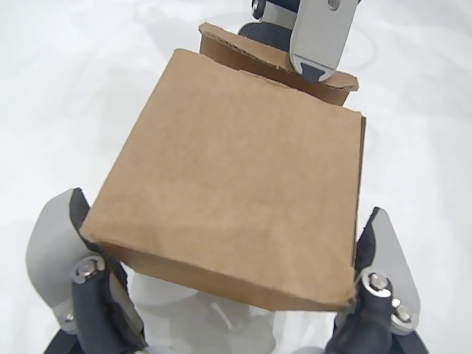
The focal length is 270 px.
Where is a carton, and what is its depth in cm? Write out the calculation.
Position in the image: (237, 189)
Opposite edges: (123, 146), (354, 231)
Apparent size = sqrt((354 - 123)**2 + (231 - 146)**2) = 246 px
Real size ~ 7.7 cm
Distance = focal length * real size / apparent size = 270 * 7.7 / 246 = 8.5 cm
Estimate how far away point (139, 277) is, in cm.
14.0
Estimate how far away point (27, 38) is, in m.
0.190
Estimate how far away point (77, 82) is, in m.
0.182
